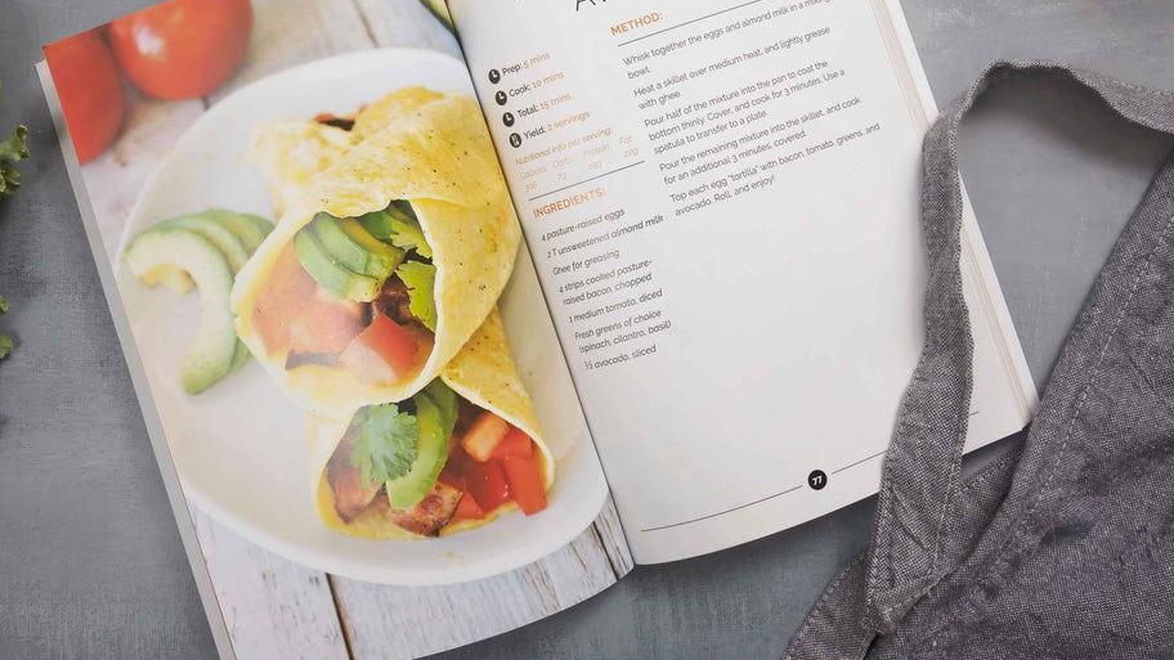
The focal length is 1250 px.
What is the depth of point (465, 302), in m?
0.428
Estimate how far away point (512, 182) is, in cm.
44.7
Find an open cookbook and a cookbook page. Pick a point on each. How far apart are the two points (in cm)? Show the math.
Open cookbook: pixel (516, 250), depth ≈ 44.5 cm
Cookbook page: pixel (720, 174), depth ≈ 43.6 cm
Difference across the image ≈ 7.6 cm
Depth difference = 44.5 − 43.6 = 0.9 cm
Straight-line distance = √(difference across the image² + depth difference²) = √(7.6² + 0.9²) = 7.7 cm
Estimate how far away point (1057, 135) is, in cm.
45.8
